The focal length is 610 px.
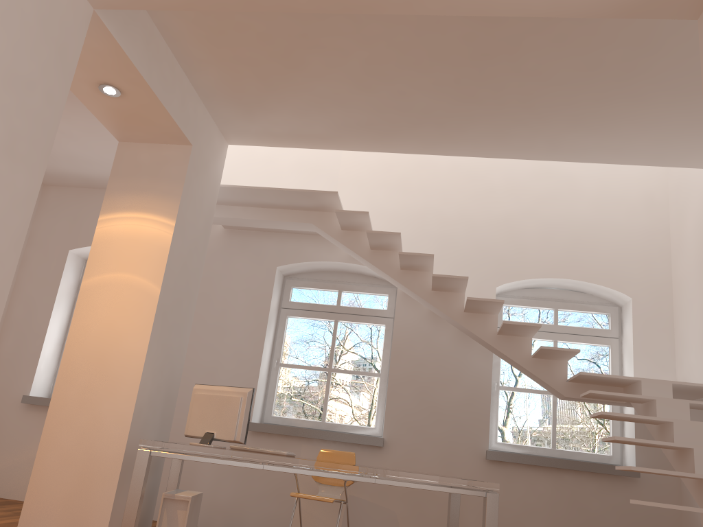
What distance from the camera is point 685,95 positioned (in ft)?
13.6

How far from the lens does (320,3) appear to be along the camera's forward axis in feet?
10.3

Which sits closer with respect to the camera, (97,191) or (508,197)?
(508,197)

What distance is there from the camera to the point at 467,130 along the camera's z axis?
490 centimetres

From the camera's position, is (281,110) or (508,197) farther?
(508,197)

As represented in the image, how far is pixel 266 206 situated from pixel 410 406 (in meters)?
2.39

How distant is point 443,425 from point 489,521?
2077 millimetres

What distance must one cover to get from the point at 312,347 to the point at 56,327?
3181mm

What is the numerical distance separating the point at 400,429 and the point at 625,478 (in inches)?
80.9

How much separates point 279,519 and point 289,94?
383cm

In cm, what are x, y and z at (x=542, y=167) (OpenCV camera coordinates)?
(204, -102, 650)

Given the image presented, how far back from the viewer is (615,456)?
5.84 meters

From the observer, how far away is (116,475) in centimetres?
408

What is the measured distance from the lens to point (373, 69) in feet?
14.0

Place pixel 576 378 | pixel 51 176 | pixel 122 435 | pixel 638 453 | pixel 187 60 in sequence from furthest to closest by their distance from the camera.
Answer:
pixel 51 176, pixel 638 453, pixel 576 378, pixel 187 60, pixel 122 435

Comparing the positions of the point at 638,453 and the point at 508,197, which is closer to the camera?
the point at 638,453

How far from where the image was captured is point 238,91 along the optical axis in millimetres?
4748

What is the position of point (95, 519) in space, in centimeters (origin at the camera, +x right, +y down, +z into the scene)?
(-169, 169, 401)

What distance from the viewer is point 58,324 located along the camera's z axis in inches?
265

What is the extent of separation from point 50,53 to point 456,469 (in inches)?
183

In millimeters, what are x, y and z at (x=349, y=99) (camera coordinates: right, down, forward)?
(-13, -1257, 4674)

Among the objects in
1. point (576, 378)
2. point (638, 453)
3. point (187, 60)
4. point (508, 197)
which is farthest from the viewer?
point (508, 197)

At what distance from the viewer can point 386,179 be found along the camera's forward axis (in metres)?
6.67
